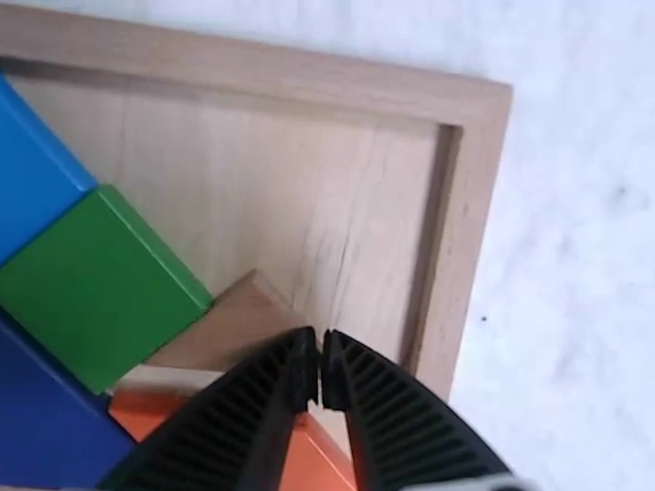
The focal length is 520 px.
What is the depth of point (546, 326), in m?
0.131
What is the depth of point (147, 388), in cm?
12.7
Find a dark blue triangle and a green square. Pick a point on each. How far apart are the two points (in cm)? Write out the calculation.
Dark blue triangle: at (52, 436), depth ≈ 12.3 cm
Green square: at (100, 291), depth ≈ 11.3 cm
Offset across the image ≈ 3.8 cm
Depth offset = 12.3 - 11.3 = 1.0 cm
Total distance = √(offset across the image² + depth offset²) = √(3.8² + 1.0²) = 3.9 cm
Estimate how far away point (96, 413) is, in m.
0.122
